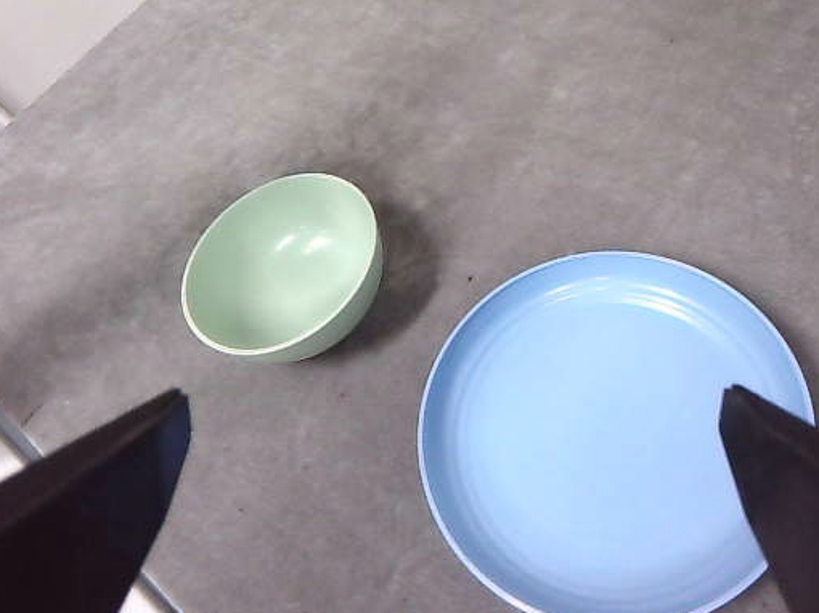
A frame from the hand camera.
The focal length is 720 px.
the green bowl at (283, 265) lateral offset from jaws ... 12.3 centimeters to the left
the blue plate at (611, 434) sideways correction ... 8.4 centimeters to the right
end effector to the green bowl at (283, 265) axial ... 37.5 centimeters
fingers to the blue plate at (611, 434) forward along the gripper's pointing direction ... 22.0 centimeters
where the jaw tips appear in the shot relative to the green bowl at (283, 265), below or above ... below
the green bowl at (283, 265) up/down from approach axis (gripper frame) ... 13.6 centimeters down
